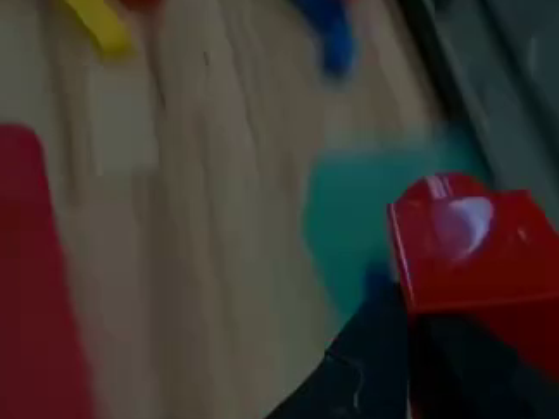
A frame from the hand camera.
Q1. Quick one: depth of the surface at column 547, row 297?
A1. The surface at column 547, row 297 appears at a camera distance of 0.086 metres.

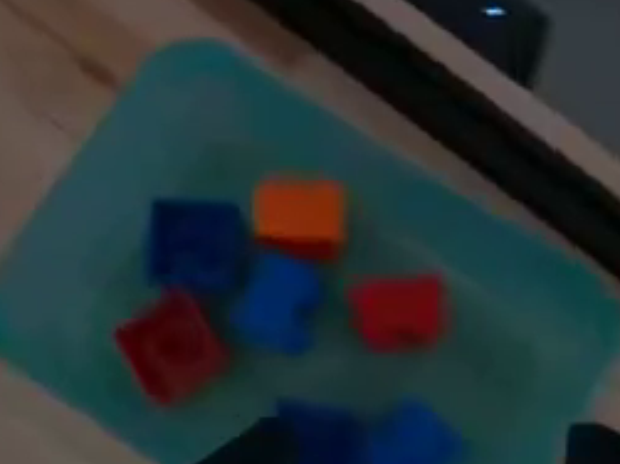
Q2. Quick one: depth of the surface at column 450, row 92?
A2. The surface at column 450, row 92 appears at a camera distance of 0.329 metres.

